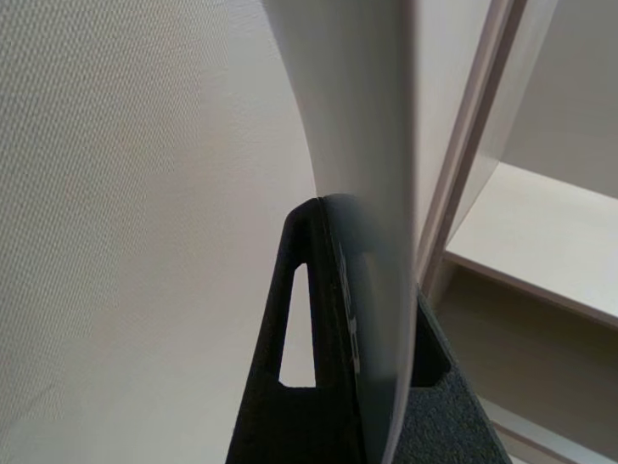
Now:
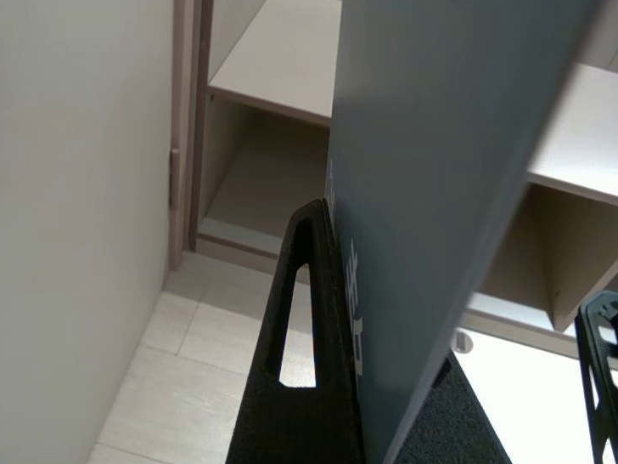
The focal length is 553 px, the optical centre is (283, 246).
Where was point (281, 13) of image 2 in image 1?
[503, 189]
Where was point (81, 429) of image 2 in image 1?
out of view
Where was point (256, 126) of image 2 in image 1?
[458, 280]
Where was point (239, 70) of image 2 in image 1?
[468, 236]
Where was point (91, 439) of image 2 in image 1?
out of view
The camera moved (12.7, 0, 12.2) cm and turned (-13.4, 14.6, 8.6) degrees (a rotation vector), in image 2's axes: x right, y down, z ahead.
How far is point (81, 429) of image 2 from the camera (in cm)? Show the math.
In image 1: out of view, so can't triangulate
Estimated depth ≈ 76.1 cm
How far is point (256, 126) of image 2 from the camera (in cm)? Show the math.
In image 1: (458, 280)
Lens distortion: small
With the camera's turn undone = (458, 280) rotated by (13.4, -14.6, -8.6) degrees = (307, 135)
Shift in x = 307 - 256 = 51 px
Pixels from centre = 307 - 283 = 24 px
Depth = (focal length × move right - pixels from centre × move ahead) / shift = (553 × 12.7 - 24 × 12.2) / 51 = (7023.1 - 292.8) / 51 = 6730.3 / 51 = 132.0 cm
